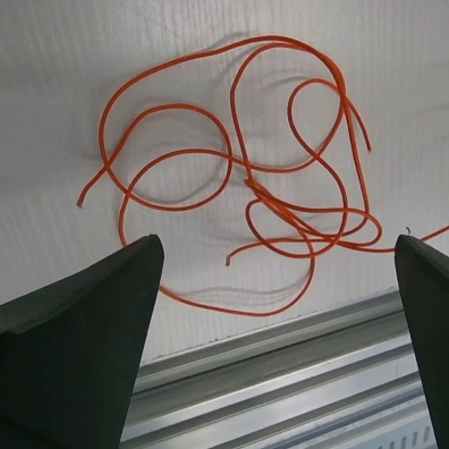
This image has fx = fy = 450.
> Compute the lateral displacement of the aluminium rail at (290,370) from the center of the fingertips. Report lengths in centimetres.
Close to 1.7 cm to the right.
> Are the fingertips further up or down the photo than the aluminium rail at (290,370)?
In the photo, the fingertips appear further up.
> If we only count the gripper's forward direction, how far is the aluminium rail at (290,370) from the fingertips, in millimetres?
It's 13 mm.
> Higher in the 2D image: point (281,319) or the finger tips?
The finger tips are higher in the 2D image.
